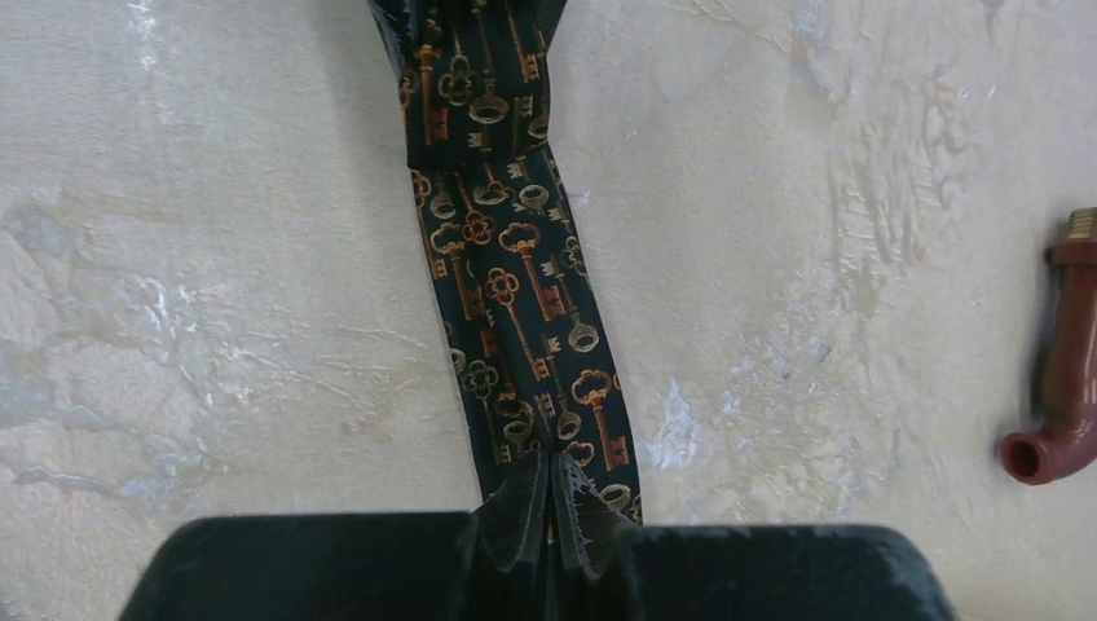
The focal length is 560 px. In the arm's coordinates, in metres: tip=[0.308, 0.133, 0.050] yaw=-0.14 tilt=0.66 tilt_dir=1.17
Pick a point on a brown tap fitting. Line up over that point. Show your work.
Brown tap fitting: at (1045, 453)
Where the gripper would land: (535, 433)
Gap right in the image ≈ 0.201 m
Gap up in the image ≈ -0.023 m
Image right, in the arm's axes = (cos(yaw), sin(yaw)) = (cos(-0.14), sin(-0.14)) = (0.990, -0.140)
Image up, in the arm's axes = (-sin(yaw), cos(yaw)) = (0.140, 0.990)
Move = gap right * image right + gap up * image up = 0.201 * (0.990, -0.140) + (-0.023) * (0.140, 0.990) = (0.196, -0.051) m
Target = tip + move = (0.308, 0.133) + (0.196, -0.051) = (0.504, 0.082) m
Length of the move = sqrt(0.196^2 + (-0.051)^2) = 0.203 m
Lined up already (within 0.02 m)? 0.203 >= 0.02, so no
